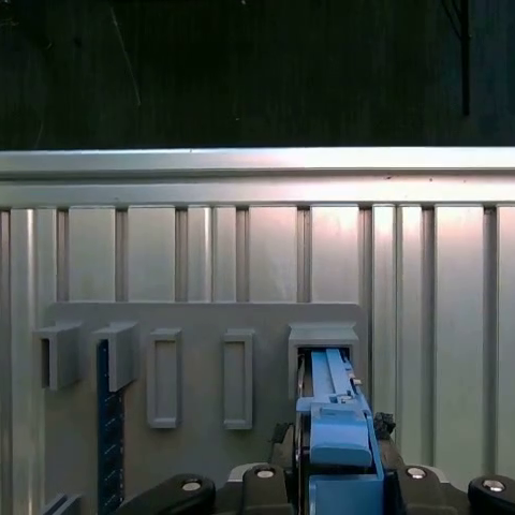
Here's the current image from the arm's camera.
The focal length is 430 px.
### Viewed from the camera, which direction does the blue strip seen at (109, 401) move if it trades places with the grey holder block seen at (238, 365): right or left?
right

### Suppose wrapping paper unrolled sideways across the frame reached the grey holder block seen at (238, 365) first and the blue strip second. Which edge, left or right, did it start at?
right

